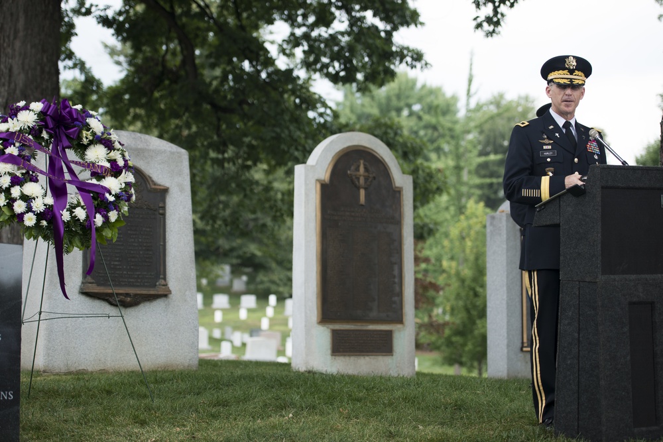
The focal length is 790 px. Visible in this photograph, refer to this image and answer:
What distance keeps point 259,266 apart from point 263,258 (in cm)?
113

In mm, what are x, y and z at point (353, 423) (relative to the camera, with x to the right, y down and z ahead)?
(154, 1406, 5445)

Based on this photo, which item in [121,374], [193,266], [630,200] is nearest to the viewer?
[630,200]

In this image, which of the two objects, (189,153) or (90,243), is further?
(189,153)

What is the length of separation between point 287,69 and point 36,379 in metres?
9.58

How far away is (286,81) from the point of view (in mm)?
15711

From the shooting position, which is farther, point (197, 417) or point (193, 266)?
point (193, 266)

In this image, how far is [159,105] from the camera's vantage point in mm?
17578

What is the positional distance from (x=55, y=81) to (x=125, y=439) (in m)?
7.90

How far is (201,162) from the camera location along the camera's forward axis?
1764cm

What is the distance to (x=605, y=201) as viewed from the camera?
459cm

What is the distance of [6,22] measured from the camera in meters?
11.1

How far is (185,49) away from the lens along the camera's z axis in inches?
655

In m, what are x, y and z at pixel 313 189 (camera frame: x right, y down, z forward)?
(-0.20, -0.36, 9.13)

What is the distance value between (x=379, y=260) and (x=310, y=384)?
2.93m

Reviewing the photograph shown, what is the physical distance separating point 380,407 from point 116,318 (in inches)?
152

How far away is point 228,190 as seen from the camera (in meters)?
17.6

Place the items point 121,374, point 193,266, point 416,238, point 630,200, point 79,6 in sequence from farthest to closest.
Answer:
1. point 416,238
2. point 79,6
3. point 193,266
4. point 121,374
5. point 630,200

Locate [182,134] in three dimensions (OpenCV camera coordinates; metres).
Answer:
(-3.36, -1.95, 17.77)

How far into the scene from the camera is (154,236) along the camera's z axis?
8867mm

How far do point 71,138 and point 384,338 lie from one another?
190 inches

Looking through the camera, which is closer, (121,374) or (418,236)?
(121,374)

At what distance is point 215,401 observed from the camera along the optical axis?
20.3ft
